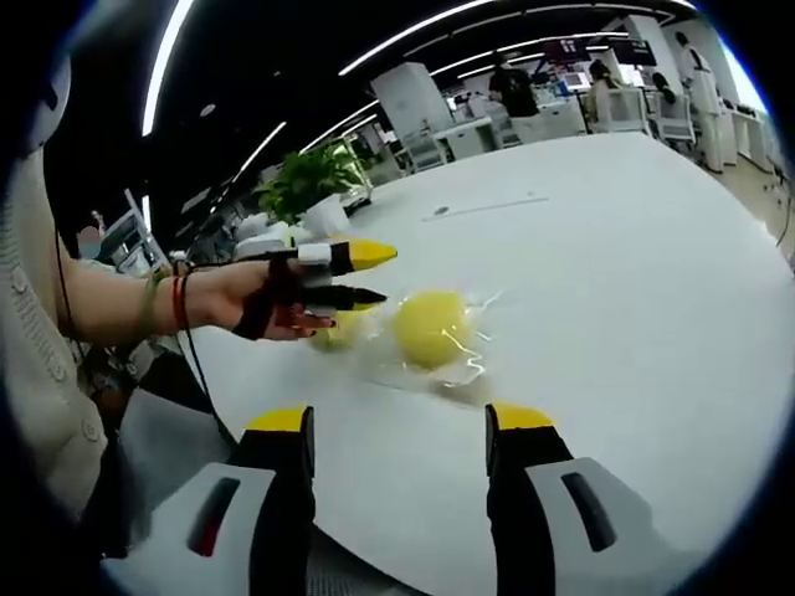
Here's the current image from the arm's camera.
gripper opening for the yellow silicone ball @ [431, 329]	7.2 cm
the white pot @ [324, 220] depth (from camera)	83.7 cm
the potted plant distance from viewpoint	76.5 cm
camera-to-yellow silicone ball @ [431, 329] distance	24.3 cm
